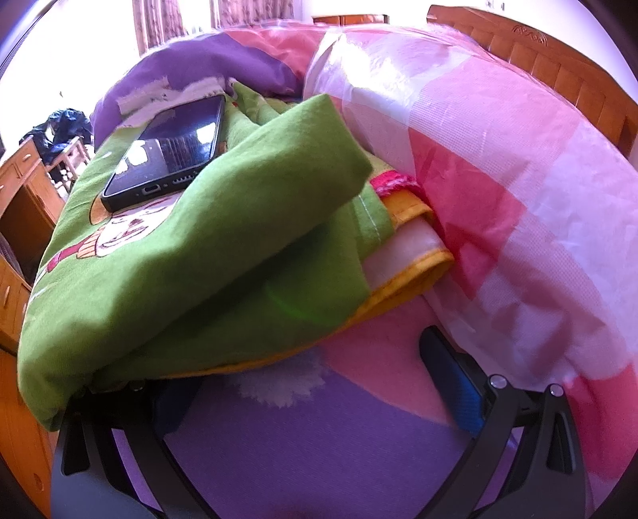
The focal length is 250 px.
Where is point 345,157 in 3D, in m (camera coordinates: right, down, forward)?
(0.008, -0.030, 0.064)

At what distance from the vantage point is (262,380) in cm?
9.5

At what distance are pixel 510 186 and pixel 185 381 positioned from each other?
138 mm

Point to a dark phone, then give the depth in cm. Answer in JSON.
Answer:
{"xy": [171, 152], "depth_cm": 14.4}

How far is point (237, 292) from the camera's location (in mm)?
68

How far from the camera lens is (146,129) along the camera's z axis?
0.561 feet

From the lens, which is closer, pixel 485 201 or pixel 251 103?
pixel 485 201

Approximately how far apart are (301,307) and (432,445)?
83 millimetres

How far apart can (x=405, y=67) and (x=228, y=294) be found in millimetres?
136

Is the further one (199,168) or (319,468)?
(199,168)

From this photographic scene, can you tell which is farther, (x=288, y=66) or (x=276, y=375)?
(x=288, y=66)

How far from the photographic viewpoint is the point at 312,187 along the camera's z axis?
6.2 centimetres

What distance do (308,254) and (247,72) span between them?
0.319m

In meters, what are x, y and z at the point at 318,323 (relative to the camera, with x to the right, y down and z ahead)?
(0.000, 0.018, 0.073)

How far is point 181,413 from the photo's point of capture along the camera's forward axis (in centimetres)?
7.2

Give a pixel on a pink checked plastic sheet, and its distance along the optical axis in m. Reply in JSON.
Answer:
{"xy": [498, 180], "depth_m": 0.066}

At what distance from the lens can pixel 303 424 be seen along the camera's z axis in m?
0.084

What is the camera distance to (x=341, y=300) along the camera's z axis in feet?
0.241

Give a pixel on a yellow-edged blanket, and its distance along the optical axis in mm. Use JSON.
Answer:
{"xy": [402, 256], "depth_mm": 91}

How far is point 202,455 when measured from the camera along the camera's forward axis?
7.1 centimetres
